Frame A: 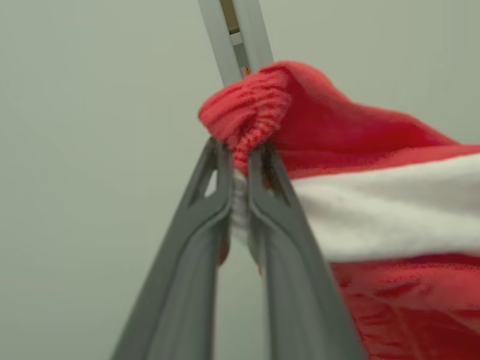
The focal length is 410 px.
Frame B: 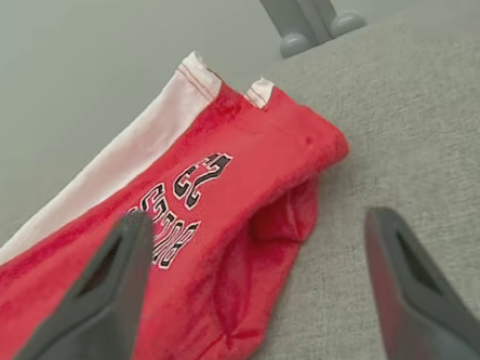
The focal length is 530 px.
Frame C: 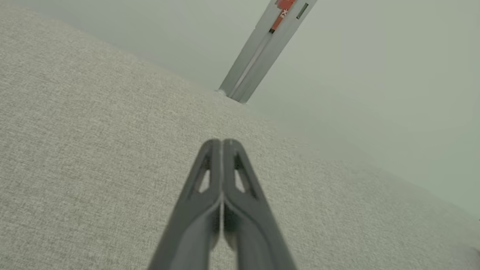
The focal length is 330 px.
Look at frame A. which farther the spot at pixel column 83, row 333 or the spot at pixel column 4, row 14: the spot at pixel column 83, row 333
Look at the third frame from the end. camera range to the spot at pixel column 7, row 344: 62.5 cm
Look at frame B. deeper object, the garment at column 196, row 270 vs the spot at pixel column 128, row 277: the garment at column 196, row 270
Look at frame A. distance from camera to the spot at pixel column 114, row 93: 55.1 cm
